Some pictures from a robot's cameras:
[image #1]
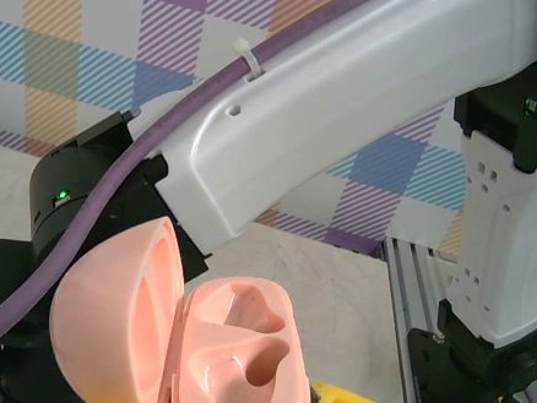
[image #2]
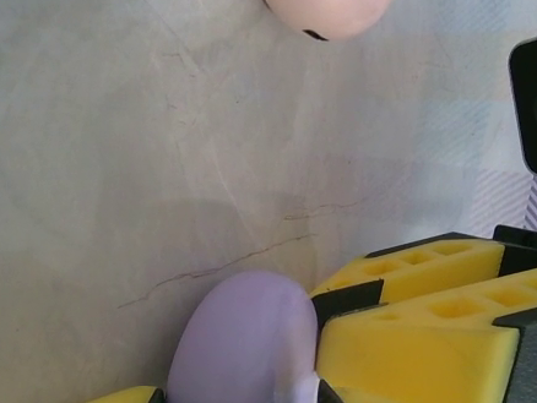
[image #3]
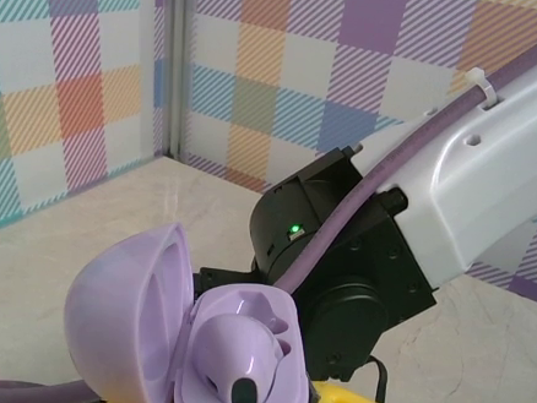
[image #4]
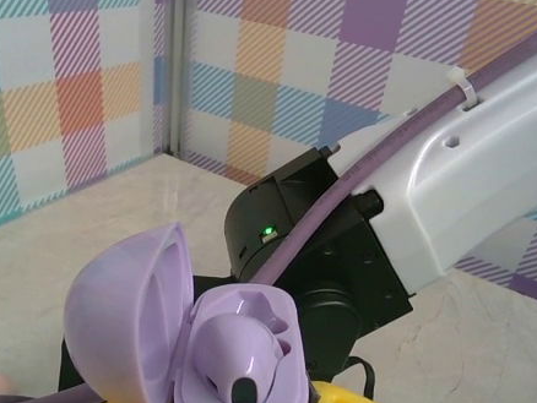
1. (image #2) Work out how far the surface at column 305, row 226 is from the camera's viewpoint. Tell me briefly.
13.9 cm, roughly.
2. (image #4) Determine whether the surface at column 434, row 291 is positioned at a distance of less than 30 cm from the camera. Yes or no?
No
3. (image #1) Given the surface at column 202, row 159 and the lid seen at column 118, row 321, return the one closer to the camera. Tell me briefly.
Looks like the lid seen at column 118, row 321.
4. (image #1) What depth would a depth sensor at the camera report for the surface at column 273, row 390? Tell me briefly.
Around 6.7 cm.
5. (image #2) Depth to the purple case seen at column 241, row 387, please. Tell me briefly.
It's about 8.3 cm away.
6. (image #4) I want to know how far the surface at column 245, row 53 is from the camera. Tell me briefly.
83.6 cm, roughly.
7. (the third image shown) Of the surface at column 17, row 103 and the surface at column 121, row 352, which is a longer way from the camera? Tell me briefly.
The surface at column 17, row 103, it's more distant.
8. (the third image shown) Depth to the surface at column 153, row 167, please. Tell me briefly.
I'd say 86.6 cm.
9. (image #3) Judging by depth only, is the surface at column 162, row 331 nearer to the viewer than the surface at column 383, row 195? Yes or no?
Yes
